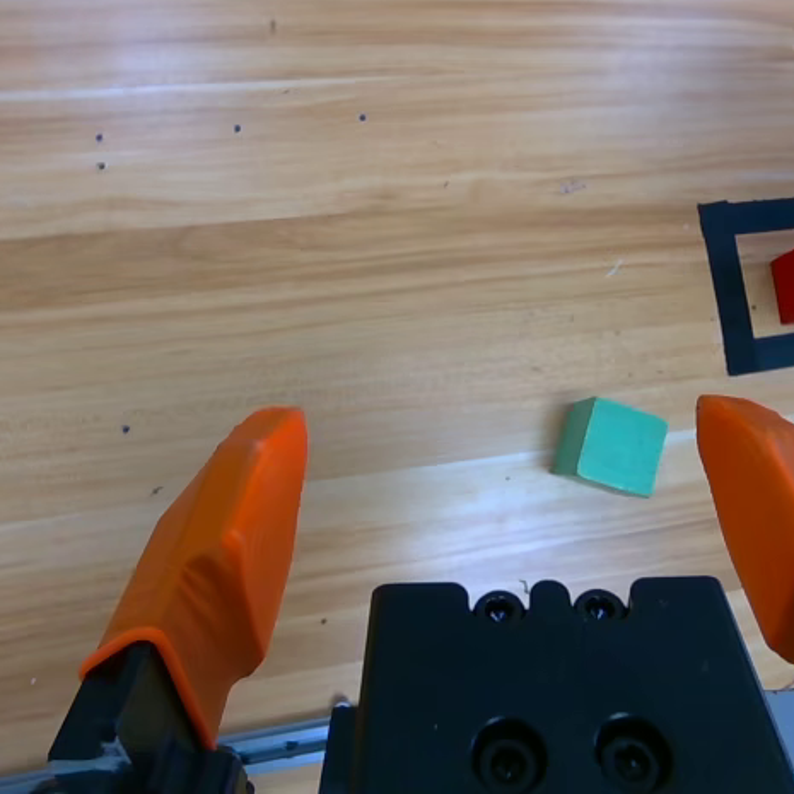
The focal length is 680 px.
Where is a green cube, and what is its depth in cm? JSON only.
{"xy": [608, 446], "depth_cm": 32.6}
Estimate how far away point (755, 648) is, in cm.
36.6
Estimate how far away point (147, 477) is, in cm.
32.9
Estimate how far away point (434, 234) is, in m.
0.368
